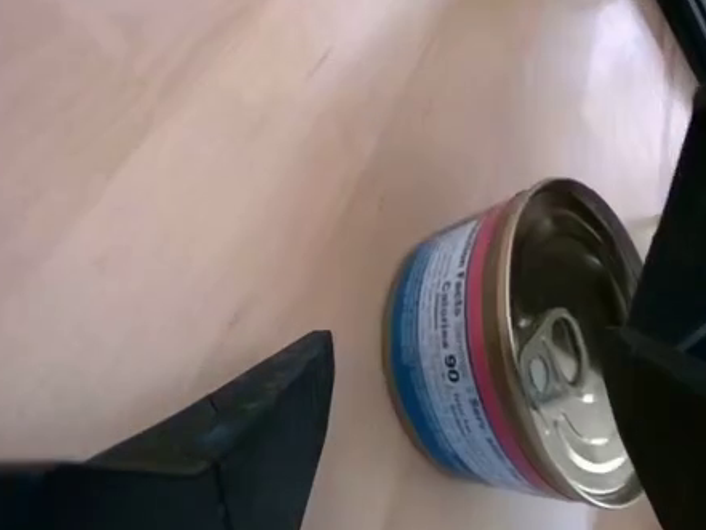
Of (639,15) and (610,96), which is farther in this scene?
(639,15)

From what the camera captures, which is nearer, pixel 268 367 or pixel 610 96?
pixel 268 367

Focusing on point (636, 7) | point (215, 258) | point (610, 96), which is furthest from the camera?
point (636, 7)

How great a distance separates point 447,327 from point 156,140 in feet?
0.252

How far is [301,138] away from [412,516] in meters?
0.104

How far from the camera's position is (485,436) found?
119mm

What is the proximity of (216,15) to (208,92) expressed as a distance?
0.86 inches

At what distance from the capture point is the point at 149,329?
10.6 cm

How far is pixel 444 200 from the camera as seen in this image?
0.174 metres

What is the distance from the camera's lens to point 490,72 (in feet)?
0.699

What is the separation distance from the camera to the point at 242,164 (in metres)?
0.128

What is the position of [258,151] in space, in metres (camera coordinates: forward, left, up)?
(0.131, 0.023, 0.028)

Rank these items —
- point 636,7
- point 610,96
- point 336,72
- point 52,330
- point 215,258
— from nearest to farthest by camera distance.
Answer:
point 52,330 < point 215,258 < point 336,72 < point 610,96 < point 636,7

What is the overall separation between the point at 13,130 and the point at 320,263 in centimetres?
6.7

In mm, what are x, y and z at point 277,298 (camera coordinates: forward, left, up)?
(125, 17, -8)

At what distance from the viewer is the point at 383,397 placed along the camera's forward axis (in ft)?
0.453

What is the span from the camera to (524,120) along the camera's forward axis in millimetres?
222

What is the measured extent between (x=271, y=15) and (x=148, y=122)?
0.051 meters

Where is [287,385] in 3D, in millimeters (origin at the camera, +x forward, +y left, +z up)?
(81, 10, -18)

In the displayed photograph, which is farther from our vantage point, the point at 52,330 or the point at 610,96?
the point at 610,96

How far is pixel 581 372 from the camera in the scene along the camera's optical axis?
0.444 feet

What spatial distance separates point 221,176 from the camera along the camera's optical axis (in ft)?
0.404

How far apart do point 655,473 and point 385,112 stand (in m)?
0.125
